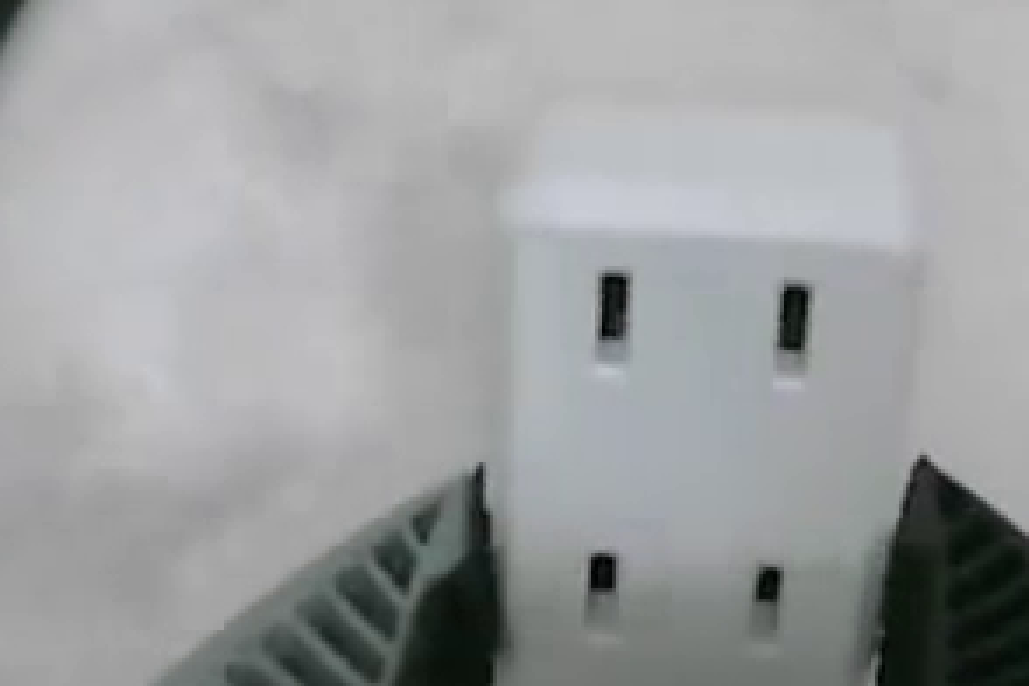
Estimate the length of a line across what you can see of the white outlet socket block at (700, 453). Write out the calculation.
Real size ≈ 2.8 cm
Endpoints: (506, 445), (905, 462)
Size in the image = √((905 − 506)² + (462 − 445)²) = 399 px
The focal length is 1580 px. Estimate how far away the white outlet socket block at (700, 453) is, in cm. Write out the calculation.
Distance = focal length × real size ÷ size in the image = 1580 × 2.8 ÷ 399 = 11.1 cm
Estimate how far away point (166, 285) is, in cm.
13.2
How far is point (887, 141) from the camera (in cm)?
11.9
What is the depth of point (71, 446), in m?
0.137
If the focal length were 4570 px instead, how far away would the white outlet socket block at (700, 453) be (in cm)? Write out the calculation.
Distance = focal length × real size ÷ size in the image = 4570 × 2.8 ÷ 399 = 32.1 cm
